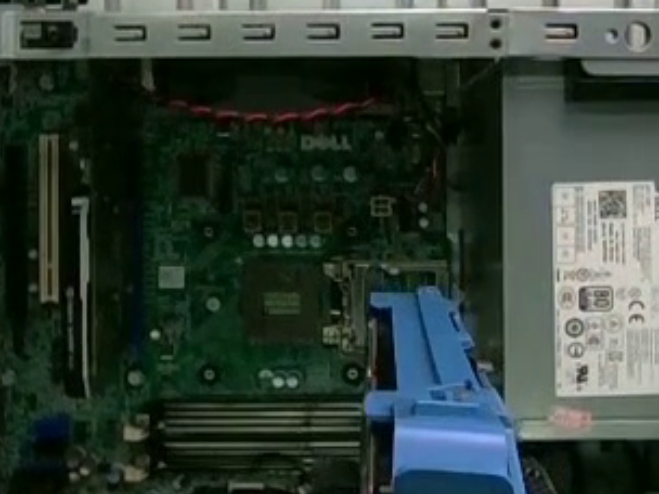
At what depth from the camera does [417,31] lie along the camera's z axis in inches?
11.22

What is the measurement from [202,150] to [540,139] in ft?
0.667

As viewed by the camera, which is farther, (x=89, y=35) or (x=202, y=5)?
(x=202, y=5)

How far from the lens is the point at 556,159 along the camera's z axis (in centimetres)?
30.4

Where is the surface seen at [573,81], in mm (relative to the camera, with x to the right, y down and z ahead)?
(86, -58, 294)

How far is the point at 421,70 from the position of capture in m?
0.434

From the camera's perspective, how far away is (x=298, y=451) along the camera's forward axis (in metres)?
0.461

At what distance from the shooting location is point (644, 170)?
302mm

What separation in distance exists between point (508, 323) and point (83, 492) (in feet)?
0.864

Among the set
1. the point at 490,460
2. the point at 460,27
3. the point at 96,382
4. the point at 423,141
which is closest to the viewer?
the point at 490,460

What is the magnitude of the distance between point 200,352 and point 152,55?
0.207 metres

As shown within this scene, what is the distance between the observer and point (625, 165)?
0.303 m

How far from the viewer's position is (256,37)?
288mm

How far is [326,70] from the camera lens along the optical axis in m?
0.302

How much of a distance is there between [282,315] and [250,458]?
0.248ft

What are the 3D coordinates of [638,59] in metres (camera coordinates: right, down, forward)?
(0.106, -0.064, 0.284)

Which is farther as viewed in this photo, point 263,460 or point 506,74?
point 263,460

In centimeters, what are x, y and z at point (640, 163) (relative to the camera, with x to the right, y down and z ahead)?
(11.2, -3.0, 30.2)

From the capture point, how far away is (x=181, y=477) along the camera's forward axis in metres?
0.464

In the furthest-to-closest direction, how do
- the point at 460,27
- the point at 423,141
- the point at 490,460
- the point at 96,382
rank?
the point at 423,141 → the point at 96,382 → the point at 460,27 → the point at 490,460

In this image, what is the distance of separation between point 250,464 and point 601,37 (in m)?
0.288

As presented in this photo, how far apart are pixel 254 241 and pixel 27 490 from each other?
17.1cm
